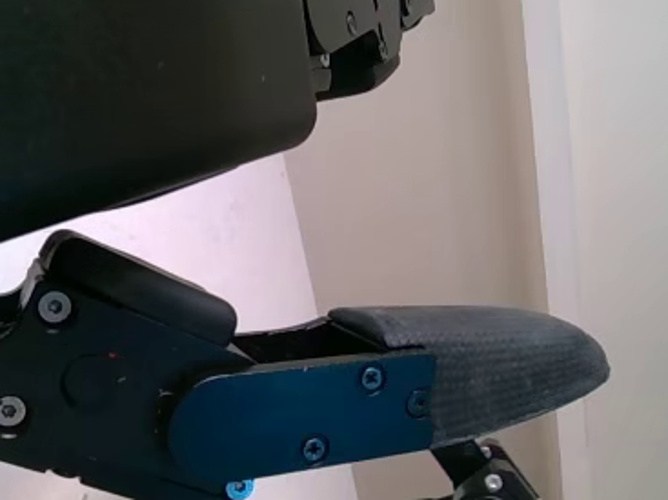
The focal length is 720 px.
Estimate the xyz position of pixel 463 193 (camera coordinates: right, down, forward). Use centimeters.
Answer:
(11.7, -5.1, 68.2)

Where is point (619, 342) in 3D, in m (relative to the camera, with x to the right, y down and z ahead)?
(0.272, 0.090, 0.712)

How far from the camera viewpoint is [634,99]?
647 mm

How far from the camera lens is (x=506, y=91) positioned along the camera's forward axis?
0.65 meters

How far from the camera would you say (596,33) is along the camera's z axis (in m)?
0.63

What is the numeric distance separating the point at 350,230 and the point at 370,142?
8.5cm

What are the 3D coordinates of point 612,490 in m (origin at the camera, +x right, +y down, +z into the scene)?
(0.288, 0.251, 0.760)

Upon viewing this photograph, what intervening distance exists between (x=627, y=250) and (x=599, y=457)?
0.22m

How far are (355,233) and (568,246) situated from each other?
7.60 inches

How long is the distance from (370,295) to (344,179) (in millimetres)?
119

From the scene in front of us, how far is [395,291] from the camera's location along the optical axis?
71.4cm

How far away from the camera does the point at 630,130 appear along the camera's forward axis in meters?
0.65

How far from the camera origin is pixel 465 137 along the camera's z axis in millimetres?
666

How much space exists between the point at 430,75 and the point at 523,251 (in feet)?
0.61

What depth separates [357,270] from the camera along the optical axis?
0.71 meters

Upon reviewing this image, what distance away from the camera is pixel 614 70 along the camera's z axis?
2.100ft

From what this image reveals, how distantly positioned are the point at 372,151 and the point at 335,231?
84 millimetres

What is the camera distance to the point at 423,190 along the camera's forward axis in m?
0.68
